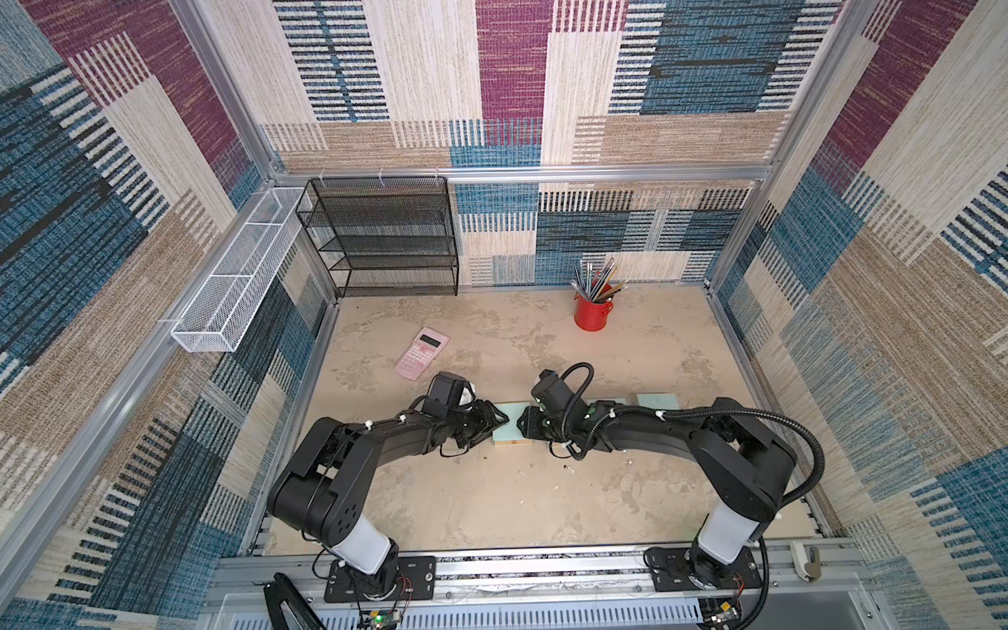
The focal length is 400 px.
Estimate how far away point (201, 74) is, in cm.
74.9
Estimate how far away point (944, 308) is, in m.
0.602
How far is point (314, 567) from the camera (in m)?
0.734
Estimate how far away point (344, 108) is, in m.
0.846
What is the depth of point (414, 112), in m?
0.852
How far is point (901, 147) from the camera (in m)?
0.659
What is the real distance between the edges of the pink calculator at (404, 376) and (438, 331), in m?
0.157
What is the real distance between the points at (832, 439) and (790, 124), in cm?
68.3
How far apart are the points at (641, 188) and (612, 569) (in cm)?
87.2
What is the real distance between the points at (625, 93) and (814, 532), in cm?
98.3
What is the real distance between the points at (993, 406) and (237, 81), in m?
1.378
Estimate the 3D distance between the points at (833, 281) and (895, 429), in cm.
29.4
